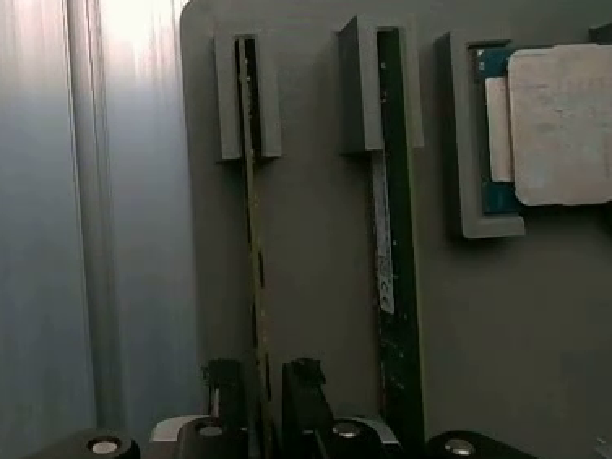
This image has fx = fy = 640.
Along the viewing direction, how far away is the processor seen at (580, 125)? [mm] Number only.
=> 181
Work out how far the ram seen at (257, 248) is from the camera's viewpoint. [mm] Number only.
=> 167
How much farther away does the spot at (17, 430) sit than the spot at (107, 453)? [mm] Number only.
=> 92
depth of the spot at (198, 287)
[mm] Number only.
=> 185
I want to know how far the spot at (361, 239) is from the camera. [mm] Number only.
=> 187
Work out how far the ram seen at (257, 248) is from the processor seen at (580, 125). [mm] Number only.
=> 93
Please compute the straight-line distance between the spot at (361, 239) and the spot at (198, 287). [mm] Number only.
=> 49
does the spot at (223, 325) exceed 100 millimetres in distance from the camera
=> yes
